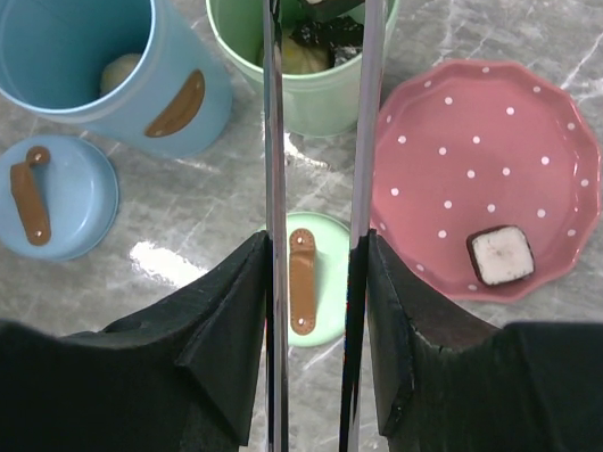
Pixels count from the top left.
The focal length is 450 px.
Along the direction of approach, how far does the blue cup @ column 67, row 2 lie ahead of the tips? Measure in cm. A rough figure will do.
20 centimetres forward.
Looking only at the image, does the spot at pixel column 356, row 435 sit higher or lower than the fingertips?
In the image, the spot at pixel column 356, row 435 appears lower than the fingertips.
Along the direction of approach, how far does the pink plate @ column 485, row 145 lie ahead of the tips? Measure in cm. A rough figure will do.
18 centimetres forward.
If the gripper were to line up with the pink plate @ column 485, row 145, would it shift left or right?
Hmm, right.
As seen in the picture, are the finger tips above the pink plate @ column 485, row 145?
No.
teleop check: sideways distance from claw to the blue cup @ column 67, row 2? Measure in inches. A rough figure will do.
7 inches left.
